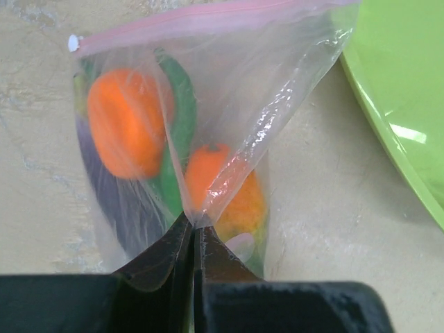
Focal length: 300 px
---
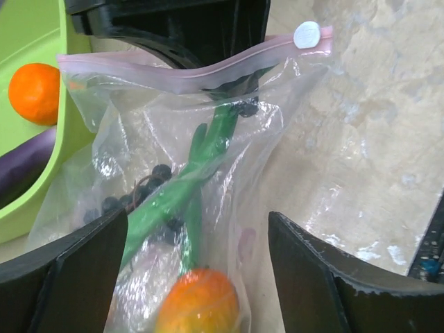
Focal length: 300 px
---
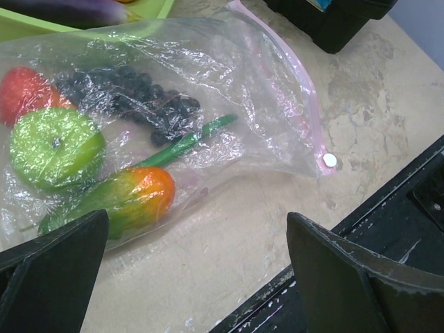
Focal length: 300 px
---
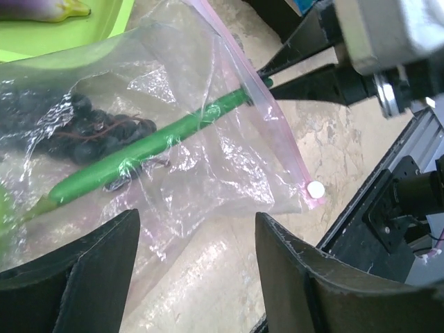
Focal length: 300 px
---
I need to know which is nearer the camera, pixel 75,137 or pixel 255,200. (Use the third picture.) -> pixel 75,137
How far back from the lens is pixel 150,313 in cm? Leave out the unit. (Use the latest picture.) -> 25.5
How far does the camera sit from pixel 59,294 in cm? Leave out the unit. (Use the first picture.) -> 3.1
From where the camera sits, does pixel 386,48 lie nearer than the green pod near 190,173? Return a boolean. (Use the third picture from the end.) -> False
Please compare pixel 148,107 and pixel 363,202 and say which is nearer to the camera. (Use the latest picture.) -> pixel 148,107
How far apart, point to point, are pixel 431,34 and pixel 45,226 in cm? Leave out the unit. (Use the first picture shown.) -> 41.3
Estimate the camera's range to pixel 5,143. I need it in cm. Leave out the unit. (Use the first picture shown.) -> 30.1
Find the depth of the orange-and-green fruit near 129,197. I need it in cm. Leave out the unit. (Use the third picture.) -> 24.7
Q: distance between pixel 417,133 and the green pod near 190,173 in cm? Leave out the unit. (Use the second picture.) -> 18.6
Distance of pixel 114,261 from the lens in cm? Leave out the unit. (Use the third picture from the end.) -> 12.7
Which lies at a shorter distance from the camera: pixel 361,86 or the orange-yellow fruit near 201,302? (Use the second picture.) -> orange-yellow fruit near 201,302
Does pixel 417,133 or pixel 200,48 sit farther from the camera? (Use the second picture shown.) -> pixel 417,133
